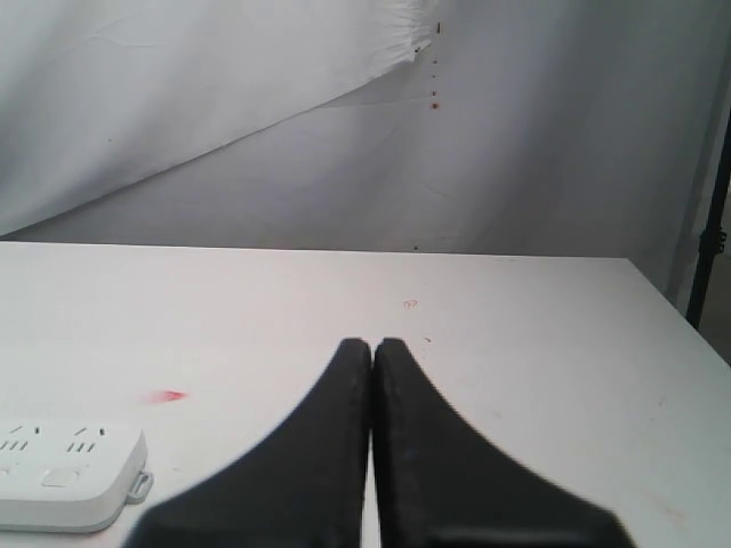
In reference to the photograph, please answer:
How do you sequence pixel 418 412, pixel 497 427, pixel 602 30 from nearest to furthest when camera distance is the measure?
pixel 418 412 < pixel 497 427 < pixel 602 30

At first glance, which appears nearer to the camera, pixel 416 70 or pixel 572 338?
pixel 572 338

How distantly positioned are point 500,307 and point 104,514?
393 millimetres

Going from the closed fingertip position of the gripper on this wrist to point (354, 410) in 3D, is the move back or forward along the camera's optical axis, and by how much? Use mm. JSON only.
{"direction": "back", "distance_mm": 34}

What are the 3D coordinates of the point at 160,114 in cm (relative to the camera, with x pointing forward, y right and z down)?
(82.0, -29.5, -19.6)

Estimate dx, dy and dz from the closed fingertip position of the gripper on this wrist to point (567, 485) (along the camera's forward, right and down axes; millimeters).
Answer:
(246, 129, 118)

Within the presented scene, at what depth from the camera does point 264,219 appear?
890 mm

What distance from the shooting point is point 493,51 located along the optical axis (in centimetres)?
78.1

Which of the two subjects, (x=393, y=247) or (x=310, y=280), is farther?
(x=393, y=247)

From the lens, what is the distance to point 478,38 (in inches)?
30.48

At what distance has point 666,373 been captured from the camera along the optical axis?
0.479m

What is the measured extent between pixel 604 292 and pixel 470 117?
333mm

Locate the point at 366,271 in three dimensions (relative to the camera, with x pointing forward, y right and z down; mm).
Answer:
(647, 2, 24)

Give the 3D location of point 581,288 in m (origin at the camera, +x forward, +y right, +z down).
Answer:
(0.618, 0.238, 0.042)

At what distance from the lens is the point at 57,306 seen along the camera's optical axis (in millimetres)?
563

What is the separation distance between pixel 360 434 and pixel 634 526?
334 mm

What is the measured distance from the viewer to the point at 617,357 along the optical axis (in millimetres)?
499

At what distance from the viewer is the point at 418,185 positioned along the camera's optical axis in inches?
33.85

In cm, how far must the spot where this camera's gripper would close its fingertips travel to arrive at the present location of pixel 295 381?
35.4

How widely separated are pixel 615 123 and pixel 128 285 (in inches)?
27.02

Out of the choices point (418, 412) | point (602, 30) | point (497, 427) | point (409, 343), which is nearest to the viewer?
point (418, 412)

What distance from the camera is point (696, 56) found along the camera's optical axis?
0.784 m

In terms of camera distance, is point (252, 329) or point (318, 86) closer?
point (252, 329)

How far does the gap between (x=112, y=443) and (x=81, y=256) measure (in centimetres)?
37.6

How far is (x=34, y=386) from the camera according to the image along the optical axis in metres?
0.450

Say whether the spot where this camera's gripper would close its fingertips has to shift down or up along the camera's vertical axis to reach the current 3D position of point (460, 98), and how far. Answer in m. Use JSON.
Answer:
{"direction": "up", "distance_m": 0.250}

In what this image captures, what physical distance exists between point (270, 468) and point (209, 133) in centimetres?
81.8
